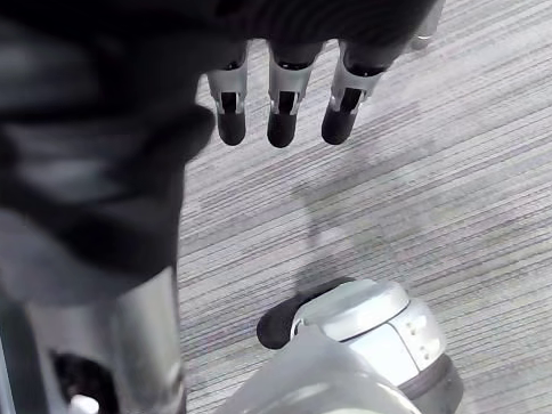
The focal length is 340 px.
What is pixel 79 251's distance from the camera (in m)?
0.066

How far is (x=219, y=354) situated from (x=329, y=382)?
448mm

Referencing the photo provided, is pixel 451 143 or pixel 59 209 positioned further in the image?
pixel 451 143

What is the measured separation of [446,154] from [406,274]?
0.213 m

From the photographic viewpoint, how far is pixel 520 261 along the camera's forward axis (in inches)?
22.54

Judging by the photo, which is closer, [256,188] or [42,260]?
[42,260]

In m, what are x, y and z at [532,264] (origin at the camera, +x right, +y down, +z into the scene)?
(0.381, 0.085, 0.569)

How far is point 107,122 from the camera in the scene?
5.7cm

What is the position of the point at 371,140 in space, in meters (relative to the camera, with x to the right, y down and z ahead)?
(0.169, -0.120, 0.648)

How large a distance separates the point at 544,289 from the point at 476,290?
0.089 meters

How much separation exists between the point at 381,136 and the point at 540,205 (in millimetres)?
257

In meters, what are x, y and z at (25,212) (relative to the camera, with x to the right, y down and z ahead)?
(-0.047, 0.001, 0.060)

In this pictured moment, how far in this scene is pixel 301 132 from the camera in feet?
2.217

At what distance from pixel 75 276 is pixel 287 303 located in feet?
1.880

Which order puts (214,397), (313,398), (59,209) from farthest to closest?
1. (214,397)
2. (313,398)
3. (59,209)

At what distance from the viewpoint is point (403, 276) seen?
59.6 centimetres

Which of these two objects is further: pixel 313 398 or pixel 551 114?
pixel 551 114

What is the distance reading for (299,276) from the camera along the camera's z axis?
0.622 m

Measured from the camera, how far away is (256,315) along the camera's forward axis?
620 mm

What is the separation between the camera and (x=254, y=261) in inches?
25.22

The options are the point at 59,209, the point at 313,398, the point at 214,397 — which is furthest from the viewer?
the point at 214,397

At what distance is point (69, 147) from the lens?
5.7 cm
